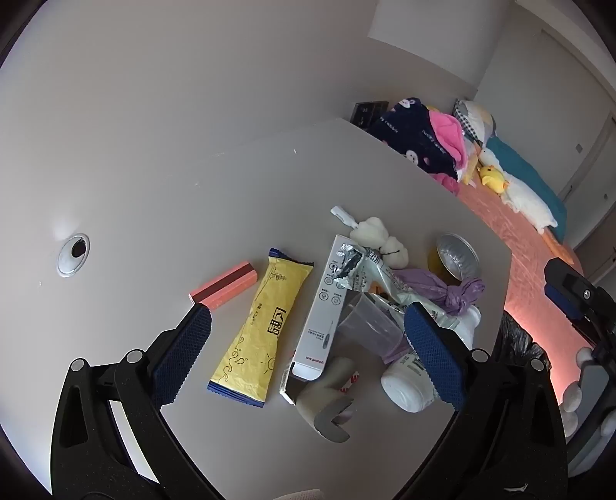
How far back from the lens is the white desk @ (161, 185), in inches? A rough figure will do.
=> 11 in.
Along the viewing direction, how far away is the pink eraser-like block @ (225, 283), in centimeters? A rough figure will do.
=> 21 cm.
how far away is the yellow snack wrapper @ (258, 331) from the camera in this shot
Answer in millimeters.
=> 184 mm.
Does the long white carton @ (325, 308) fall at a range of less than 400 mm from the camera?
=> Yes.
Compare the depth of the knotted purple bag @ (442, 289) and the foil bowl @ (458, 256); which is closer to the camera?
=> The knotted purple bag.
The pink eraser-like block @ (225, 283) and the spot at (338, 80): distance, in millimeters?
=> 441 mm.
